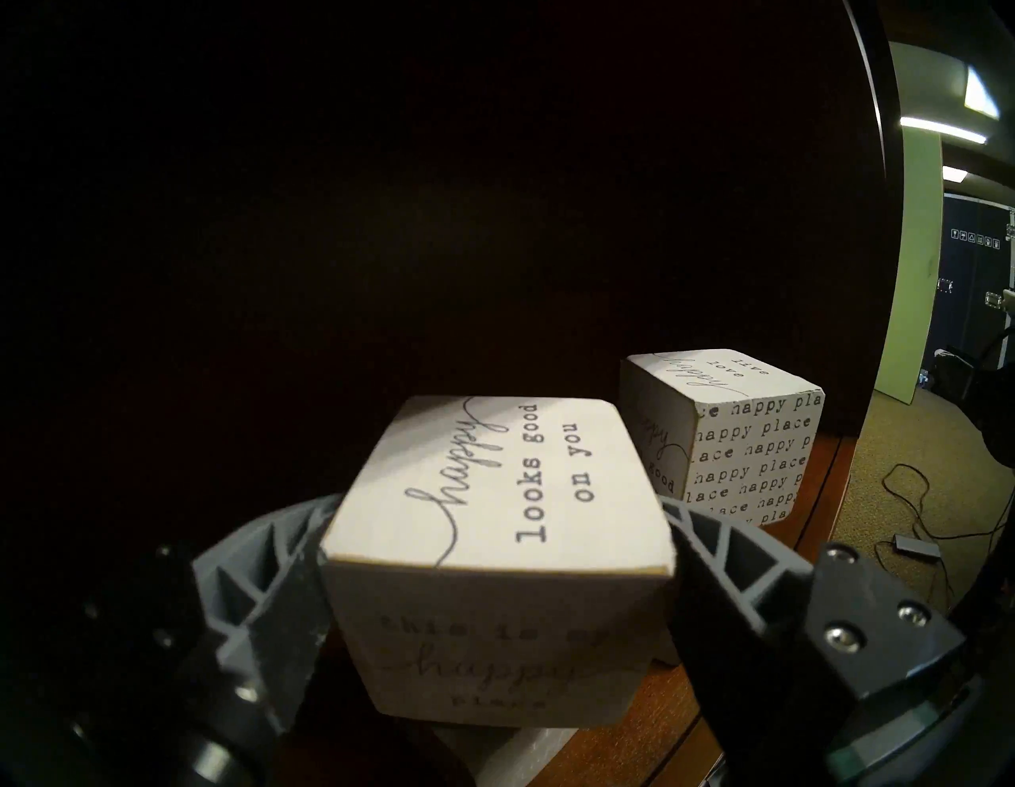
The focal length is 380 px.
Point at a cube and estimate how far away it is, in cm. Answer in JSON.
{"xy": [498, 548], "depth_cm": 8.1}
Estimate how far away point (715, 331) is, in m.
0.494
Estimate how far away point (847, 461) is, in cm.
35.9
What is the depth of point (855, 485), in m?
1.602
